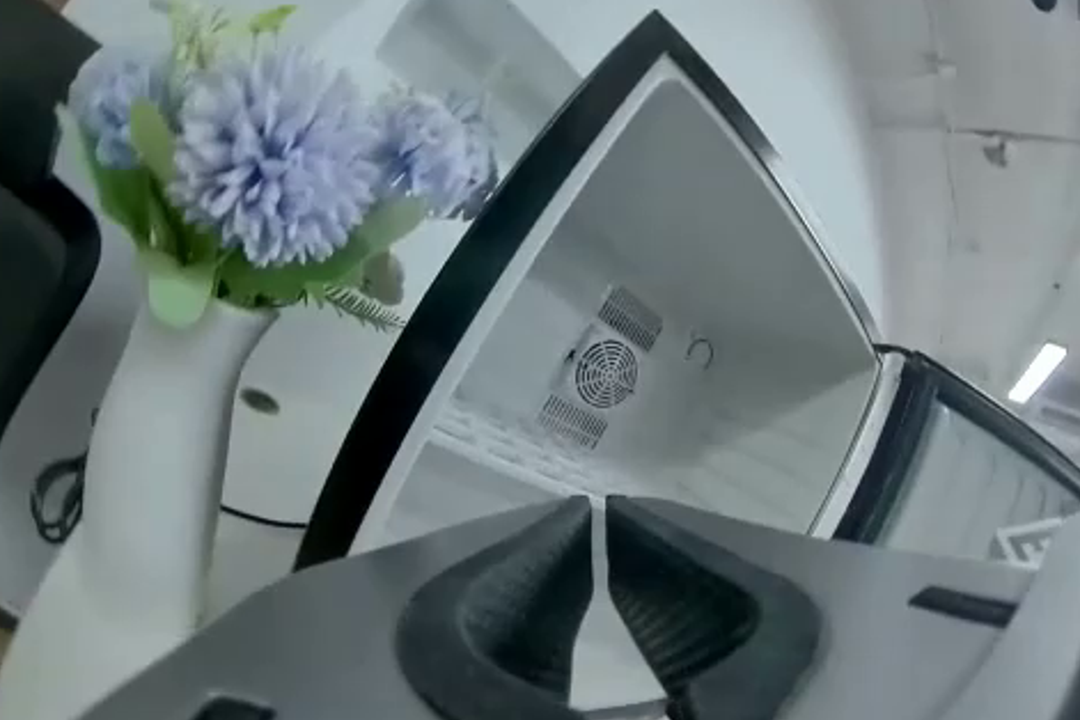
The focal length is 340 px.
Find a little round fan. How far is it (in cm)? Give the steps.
Location: (601, 372)
Edges: (581, 398), (630, 349)
Size in pixels = √((630 - 581)² + (398 - 349)²) = 69 px
True size ≈ 8.3 cm
Distance from the camera = focal length × true size / size in pixels = 340 × 8.3 / 69 = 40.9 cm
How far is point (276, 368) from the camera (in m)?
0.413
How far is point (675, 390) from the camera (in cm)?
45.7
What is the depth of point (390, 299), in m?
0.212
